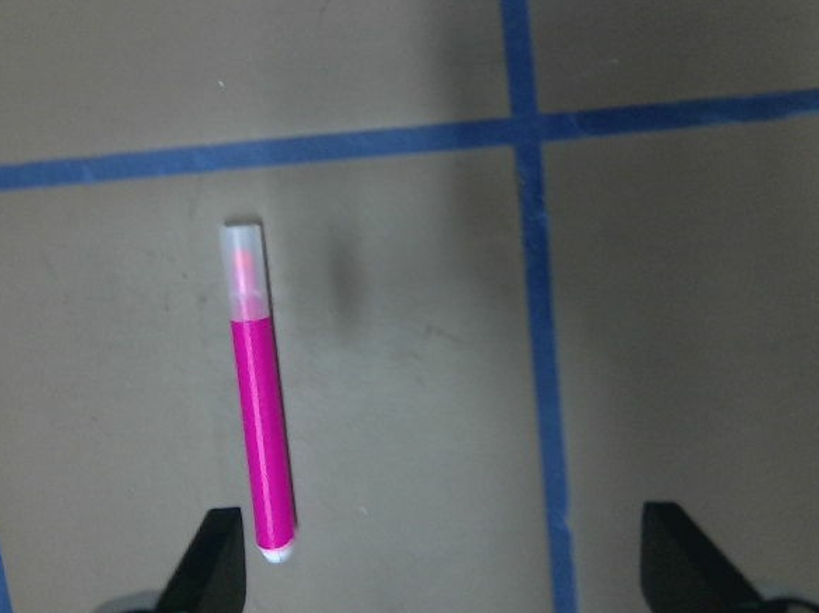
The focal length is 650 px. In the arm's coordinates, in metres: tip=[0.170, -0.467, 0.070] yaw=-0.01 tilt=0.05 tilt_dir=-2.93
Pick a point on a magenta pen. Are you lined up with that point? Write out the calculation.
Magenta pen: pixel (259, 426)
Where the gripper would land: (432, 414)
Offset right in the image: about -0.066 m
Offset up in the image: about -0.006 m
Image right, in the arm's axes = (cos(yaw), sin(yaw)) = (cos(-0.01), sin(-0.01)) = (1.000, -0.010)
Image up, in the arm's axes = (-sin(yaw), cos(yaw)) = (0.010, 1.000)
Move = offset right * image right + offset up * image up = -0.066 * (1.000, -0.010) + (-0.006) * (0.010, 1.000) = (-0.066, -0.005) m
New position = tip + move = (0.170, -0.467) + (-0.066, -0.005) = (0.104, -0.472) m
Length of the move = sqrt((-0.066)^2 + (-0.005)^2) = 0.066 m
Lined up (within 0.02 m)? 0.066 >= 0.02, so no
